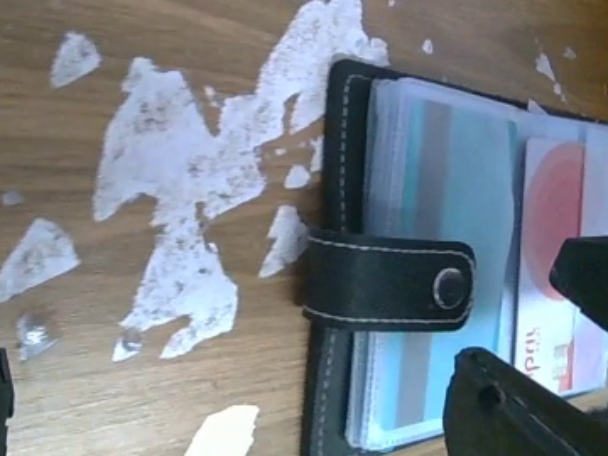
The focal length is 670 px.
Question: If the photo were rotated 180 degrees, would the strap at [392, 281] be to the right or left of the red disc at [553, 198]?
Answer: right

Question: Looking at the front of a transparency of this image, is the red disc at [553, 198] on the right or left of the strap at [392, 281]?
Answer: right

